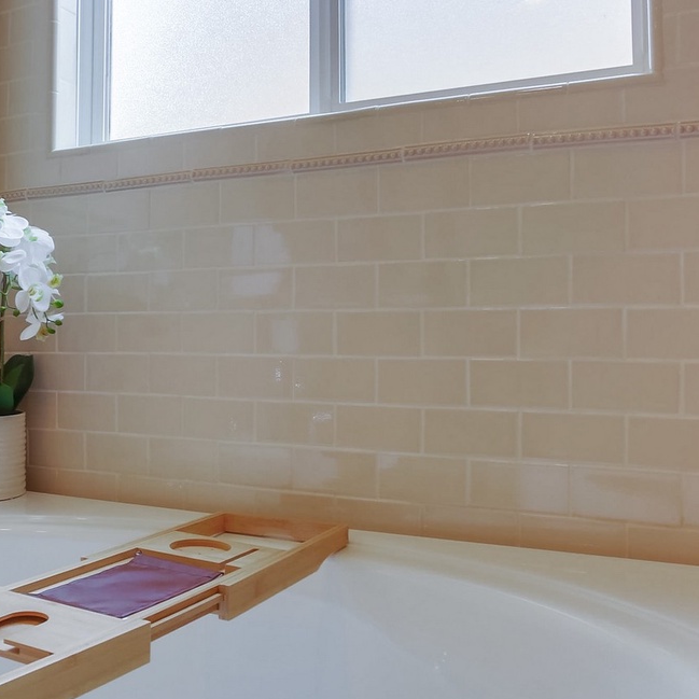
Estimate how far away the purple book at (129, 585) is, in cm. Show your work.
Opposite edges: (35, 593), (223, 573)
Actual size: about 27.3 cm
Apparent size = sqrt((223 - 35)^2 + (593 - 573)^2) = 189 px
Focal length: about 880 px
Distance from the camera = focal length * actual size / apparent size = 880 * 27.3 / 189 = 127.1 cm
